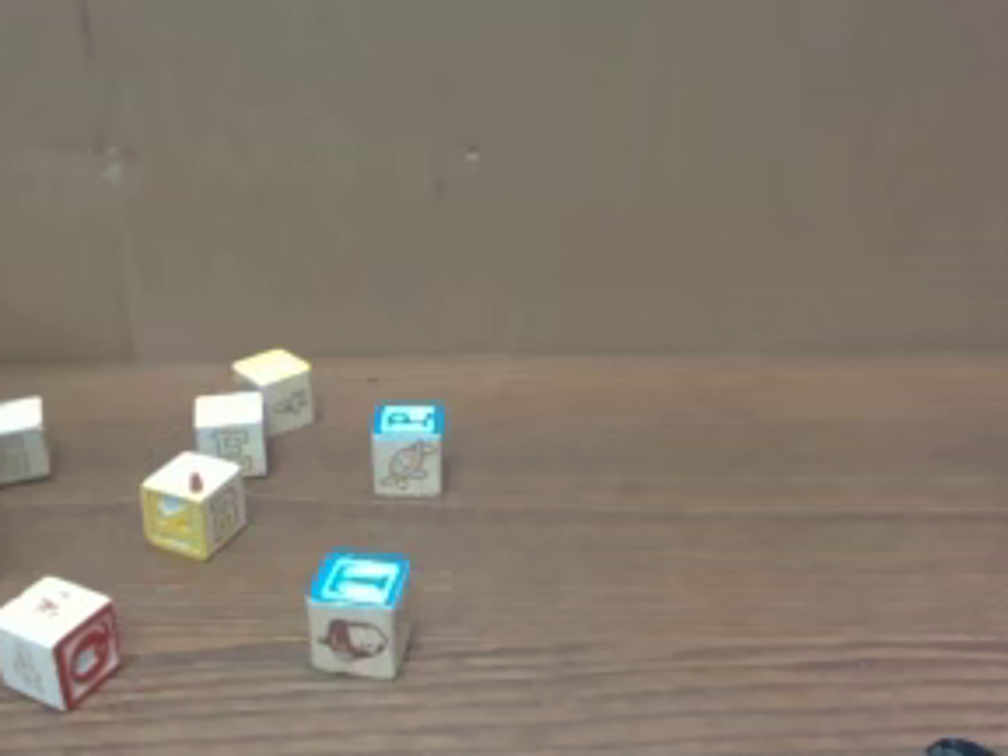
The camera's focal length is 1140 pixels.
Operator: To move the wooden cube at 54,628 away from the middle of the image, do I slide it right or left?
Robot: left
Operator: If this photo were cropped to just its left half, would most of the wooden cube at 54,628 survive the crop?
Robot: yes
